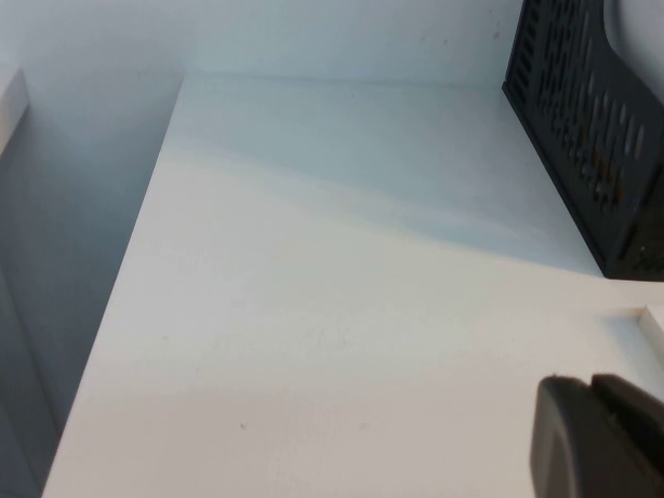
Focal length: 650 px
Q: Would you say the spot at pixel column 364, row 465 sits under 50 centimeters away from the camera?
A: yes
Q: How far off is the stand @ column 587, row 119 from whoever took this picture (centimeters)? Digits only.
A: 42.8
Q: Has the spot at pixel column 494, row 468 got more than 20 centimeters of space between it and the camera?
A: yes
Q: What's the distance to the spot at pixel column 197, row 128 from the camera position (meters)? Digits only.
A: 0.509
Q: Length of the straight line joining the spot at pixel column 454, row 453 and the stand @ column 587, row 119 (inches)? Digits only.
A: 9.9
